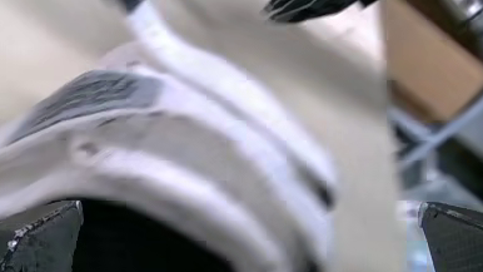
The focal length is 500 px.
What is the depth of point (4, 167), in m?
0.124
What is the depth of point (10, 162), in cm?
12.2
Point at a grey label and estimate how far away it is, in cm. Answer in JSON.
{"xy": [96, 92], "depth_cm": 11.9}
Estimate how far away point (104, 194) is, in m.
0.111
